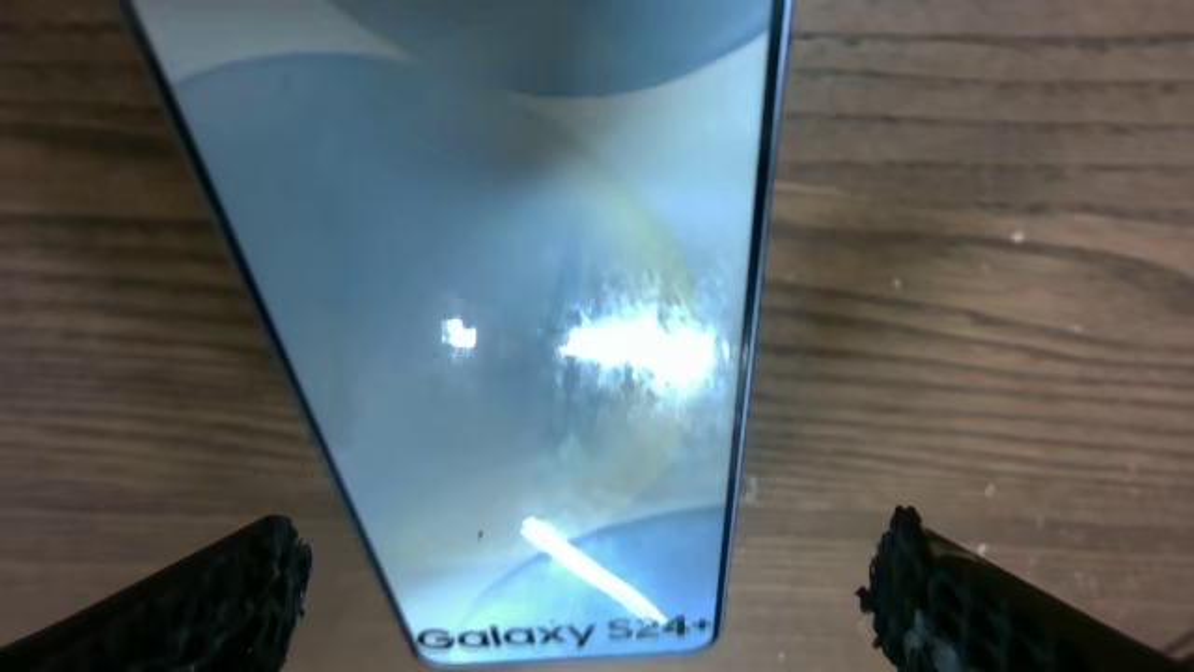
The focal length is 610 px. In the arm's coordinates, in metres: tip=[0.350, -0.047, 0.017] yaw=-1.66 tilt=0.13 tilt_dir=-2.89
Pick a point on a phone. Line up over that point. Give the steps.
Phone: at (482, 161)
Where the gripper would land: (589, 465)
Offset right in the image: about -0.014 m
Offset up in the image: about 0.056 m
Image right, in the arm's axes = (cos(yaw), sin(yaw)) = (cos(-1.66), sin(-1.66)) = (-0.089, -0.996)
Image up, in the arm's axes = (-sin(yaw), cos(yaw)) = (0.996, -0.089)
Move = offset right * image right + offset up * image up = -0.014 * (-0.089, -0.996) + 0.056 * (0.996, -0.089) = (0.057, 0.009) m
Goal = tip + move = (0.350, -0.047) + (0.057, 0.009) = (0.407, -0.038) m
Distance to move = sqrt(0.057^2 + 0.009^2) = 0.058 m
Lined up already (within 0.02 m)? 0.058 >= 0.02, so no
